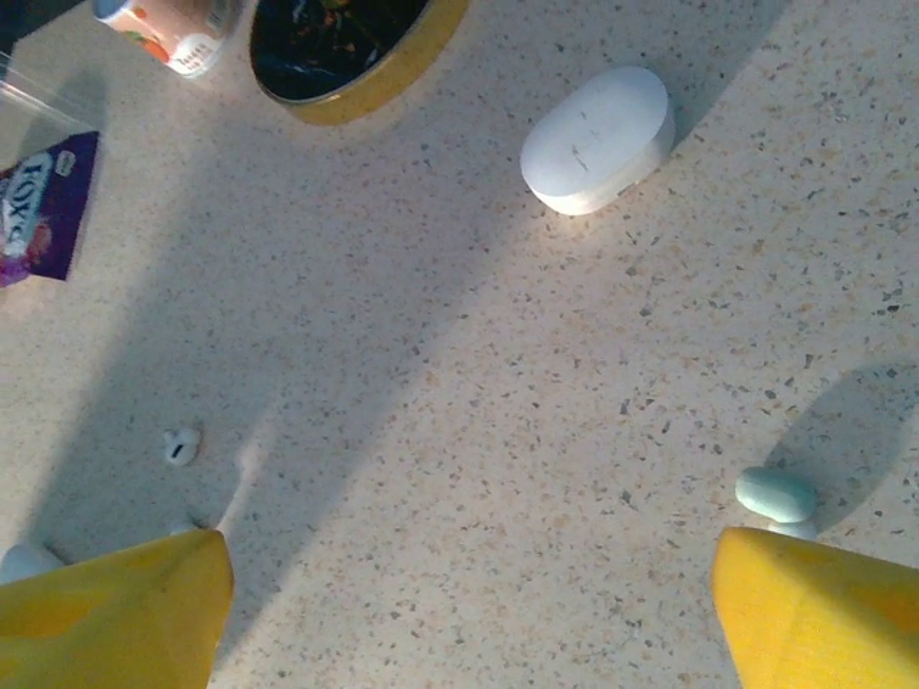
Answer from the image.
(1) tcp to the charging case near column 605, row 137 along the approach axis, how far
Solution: 149 mm
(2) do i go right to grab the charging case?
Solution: Yep
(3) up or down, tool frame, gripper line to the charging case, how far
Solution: Up: 52 mm
